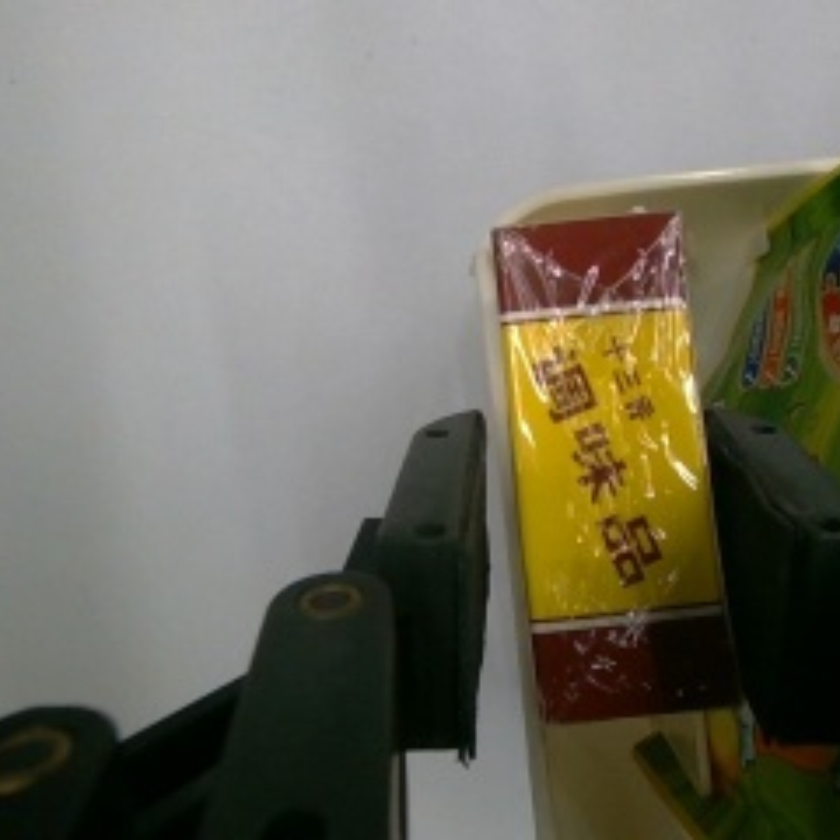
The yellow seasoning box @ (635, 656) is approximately 0.9 inches in width.
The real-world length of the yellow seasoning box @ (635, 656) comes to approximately 2.4 inches.
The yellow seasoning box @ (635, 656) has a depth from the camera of 3.6 inches.
